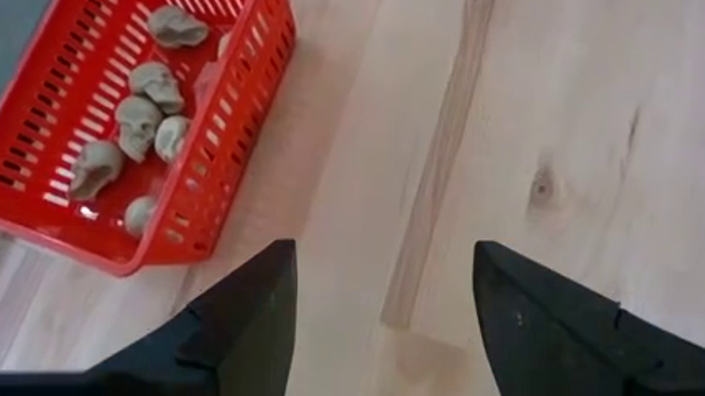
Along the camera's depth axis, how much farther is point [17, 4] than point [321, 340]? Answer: 1.531 metres behind.
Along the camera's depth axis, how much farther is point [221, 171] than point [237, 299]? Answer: 0.150 metres behind.
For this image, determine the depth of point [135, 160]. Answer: About 0.257 metres.
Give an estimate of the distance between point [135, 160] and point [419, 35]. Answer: It's about 0.150 metres.
